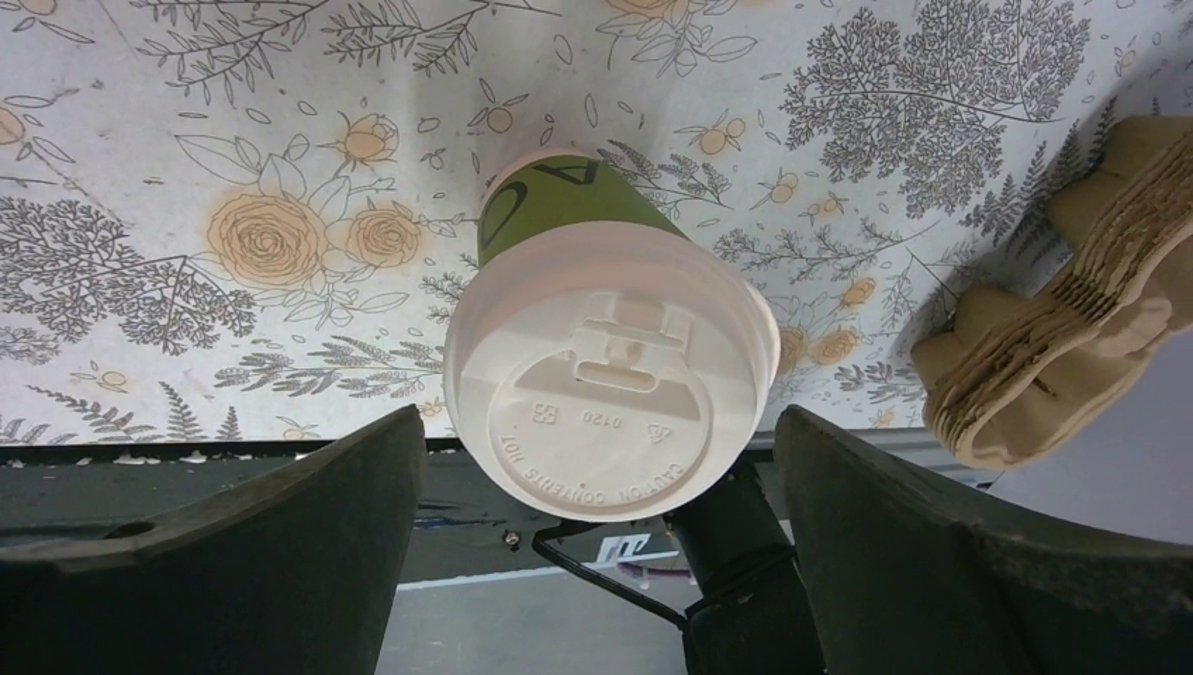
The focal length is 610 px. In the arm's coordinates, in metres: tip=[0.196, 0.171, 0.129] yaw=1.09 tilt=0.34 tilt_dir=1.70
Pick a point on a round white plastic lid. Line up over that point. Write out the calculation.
Round white plastic lid: at (611, 352)
Spot straight below the gripper: (513, 197)
Offset right in the picture ≈ 0.001 m
Offset up in the picture ≈ 0.026 m, after correcting for the viewing angle (in raw pixels, the point is below the landing spot)
Picture right, in the arm's axes = (cos(yaw), sin(yaw)) = (cos(1.09), sin(1.09)) = (0.462, 0.887)
Picture up, in the arm's axes = (-sin(yaw), cos(yaw)) = (-0.887, 0.462)
Move = offset right × picture right + offset up × picture up = 0.001 × (0.462, 0.887) + 0.026 × (-0.887, 0.462) = (-0.023, 0.013) m
Target = tip + move = (0.196, 0.171) + (-0.023, 0.013) = (0.173, 0.184) m
Distance to move = √((-0.023)² + 0.013²) = 0.026 m
Lined up before moving (within 0.02 m)? 0.026 ≥ 0.02, so no
